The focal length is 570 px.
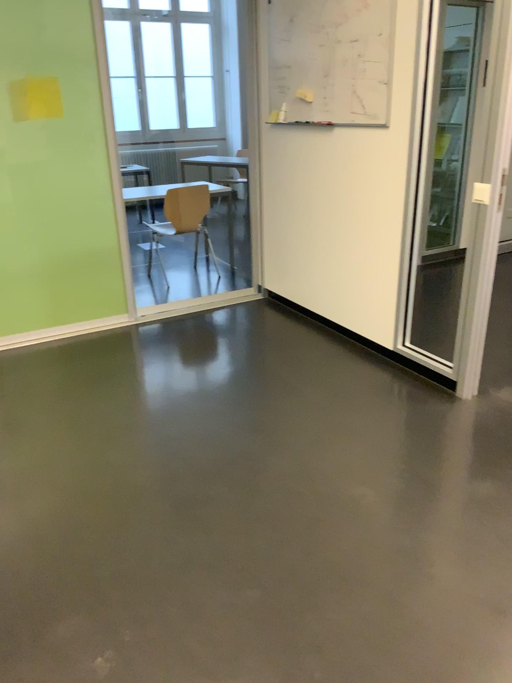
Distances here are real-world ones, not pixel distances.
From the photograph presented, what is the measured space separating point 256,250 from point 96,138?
1422 millimetres

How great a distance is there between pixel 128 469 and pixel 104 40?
266 cm

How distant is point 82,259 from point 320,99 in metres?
1.83

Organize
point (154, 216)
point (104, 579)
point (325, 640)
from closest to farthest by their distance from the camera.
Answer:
point (325, 640) → point (104, 579) → point (154, 216)

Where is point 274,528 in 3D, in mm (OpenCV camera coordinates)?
(72, 702, 2057)

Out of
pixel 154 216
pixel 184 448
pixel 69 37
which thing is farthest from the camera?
pixel 154 216

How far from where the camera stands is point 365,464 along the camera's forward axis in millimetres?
2402

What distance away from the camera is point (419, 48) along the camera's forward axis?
269 cm

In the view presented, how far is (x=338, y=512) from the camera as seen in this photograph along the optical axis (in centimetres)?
213

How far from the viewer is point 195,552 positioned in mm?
1955

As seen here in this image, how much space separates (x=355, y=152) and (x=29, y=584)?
8.77 ft

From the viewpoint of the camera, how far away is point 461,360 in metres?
2.81

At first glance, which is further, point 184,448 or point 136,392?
point 136,392

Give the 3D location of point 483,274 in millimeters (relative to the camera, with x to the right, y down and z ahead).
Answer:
(1056, -274, 2637)

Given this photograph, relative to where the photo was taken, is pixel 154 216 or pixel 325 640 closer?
pixel 325 640

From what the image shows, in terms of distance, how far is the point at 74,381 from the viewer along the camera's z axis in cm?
319

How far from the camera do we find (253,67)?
3.90 m

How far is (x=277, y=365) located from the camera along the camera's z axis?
3338 millimetres

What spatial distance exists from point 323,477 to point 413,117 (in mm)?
1830

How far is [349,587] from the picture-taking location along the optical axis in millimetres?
1797

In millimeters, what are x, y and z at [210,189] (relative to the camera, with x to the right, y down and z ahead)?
(-380, -1241, 4883)

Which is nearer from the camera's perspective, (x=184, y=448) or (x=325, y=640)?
(x=325, y=640)

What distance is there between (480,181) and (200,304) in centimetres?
233
